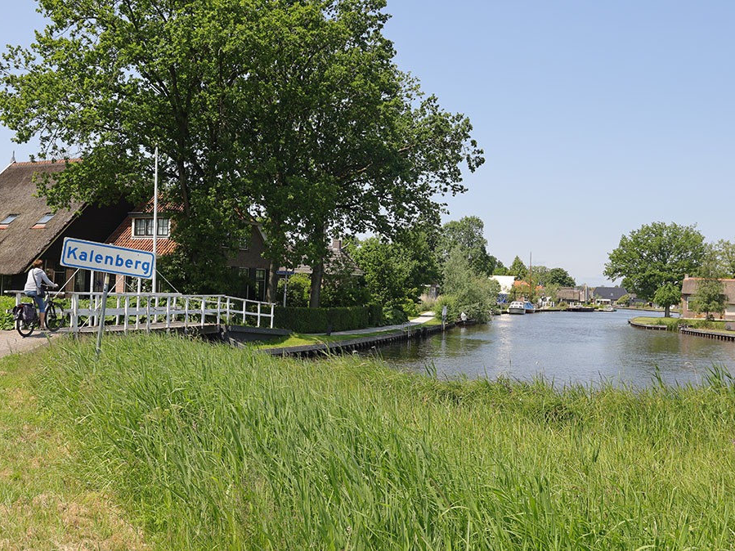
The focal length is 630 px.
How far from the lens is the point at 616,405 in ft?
34.3

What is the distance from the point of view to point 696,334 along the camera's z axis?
55.2m

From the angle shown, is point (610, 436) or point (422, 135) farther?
point (422, 135)

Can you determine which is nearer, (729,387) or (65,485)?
(65,485)

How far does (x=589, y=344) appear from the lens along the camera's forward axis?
40021mm

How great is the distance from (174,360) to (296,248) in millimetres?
18795

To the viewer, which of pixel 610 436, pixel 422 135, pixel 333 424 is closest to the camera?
pixel 333 424

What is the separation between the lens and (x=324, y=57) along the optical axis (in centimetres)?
2691

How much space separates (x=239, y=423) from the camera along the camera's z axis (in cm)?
460

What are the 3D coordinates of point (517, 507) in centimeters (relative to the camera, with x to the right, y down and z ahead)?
(79, 123, 337)

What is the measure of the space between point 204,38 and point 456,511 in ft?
71.7

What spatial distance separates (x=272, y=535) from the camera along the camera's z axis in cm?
333

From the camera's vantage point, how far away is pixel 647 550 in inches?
117

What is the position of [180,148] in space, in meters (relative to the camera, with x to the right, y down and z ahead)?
(-7.70, -5.22, 25.37)

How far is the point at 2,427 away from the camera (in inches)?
252

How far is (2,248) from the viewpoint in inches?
1081

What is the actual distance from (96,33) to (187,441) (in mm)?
22876

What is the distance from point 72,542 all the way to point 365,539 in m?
2.08

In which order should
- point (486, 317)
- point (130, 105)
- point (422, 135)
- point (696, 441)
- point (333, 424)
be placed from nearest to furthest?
1. point (333, 424)
2. point (696, 441)
3. point (130, 105)
4. point (422, 135)
5. point (486, 317)

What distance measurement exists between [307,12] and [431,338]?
21091mm

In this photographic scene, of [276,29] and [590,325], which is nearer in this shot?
[276,29]

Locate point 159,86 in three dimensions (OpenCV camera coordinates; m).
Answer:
(-8.21, -7.48, 24.36)

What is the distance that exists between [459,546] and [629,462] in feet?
10.2
